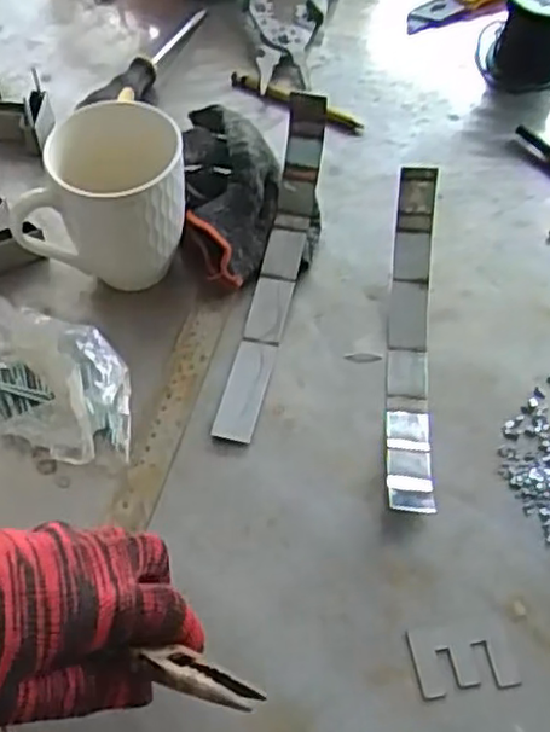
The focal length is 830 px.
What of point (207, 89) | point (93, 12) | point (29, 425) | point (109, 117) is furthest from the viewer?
point (93, 12)

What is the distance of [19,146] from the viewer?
669 mm

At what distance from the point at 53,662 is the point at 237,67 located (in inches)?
21.29

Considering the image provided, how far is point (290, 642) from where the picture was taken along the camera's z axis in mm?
448

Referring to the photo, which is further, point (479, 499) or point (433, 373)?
point (433, 373)

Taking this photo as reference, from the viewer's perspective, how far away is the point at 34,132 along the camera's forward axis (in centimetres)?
65.6

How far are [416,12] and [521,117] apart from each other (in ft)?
0.48

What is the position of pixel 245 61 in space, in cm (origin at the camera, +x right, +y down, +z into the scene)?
(-2.5, -25.6, 72.4)

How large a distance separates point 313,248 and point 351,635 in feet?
0.92

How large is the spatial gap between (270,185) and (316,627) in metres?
0.31

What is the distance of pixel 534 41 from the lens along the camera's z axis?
0.71 metres

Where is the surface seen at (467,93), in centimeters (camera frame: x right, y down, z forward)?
(15.9, -22.4, 71.6)

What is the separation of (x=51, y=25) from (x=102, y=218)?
0.34 meters

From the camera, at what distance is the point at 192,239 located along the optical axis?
581 millimetres

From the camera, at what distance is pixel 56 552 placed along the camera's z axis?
1.168 feet

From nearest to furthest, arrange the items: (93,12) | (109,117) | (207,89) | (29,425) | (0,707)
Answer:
(0,707), (29,425), (109,117), (207,89), (93,12)

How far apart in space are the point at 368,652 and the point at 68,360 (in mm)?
236

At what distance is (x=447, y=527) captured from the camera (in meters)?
0.49

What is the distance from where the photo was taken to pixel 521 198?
64.4 cm

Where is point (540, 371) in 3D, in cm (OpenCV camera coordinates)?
(17.4, 0.4, 55.1)

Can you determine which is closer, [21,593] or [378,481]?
[21,593]

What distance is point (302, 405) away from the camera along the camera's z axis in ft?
1.76

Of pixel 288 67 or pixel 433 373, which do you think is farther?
pixel 288 67
